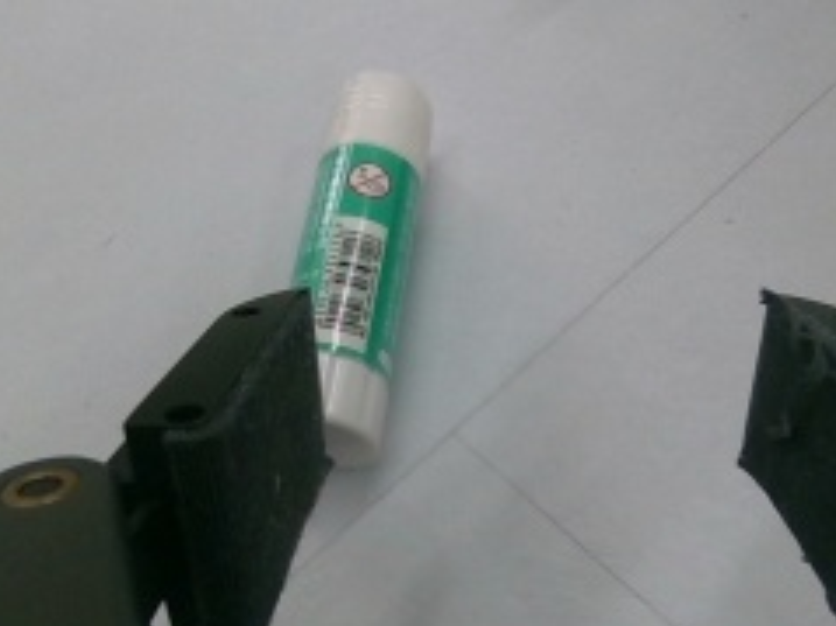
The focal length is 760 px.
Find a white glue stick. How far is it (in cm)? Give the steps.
Location: (369, 176)
Opposite edges: (297, 259), (404, 276)
Span in the image = √((404 − 297)² + (276 − 259)²) = 108 px
Actual span ≈ 2.3 cm
Distance = focal length × actual span ÷ span in the image = 760 × 2.3 ÷ 108 = 16.2 cm
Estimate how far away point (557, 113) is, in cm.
21.4
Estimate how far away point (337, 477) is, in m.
0.16
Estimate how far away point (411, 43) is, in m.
0.23
